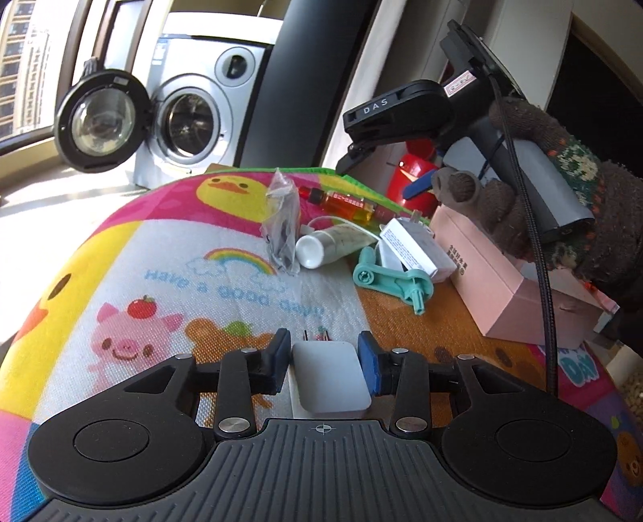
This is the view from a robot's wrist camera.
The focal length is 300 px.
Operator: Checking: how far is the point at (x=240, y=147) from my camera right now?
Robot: About 1213 millimeters.
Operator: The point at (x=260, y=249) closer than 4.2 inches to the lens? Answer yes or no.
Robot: No
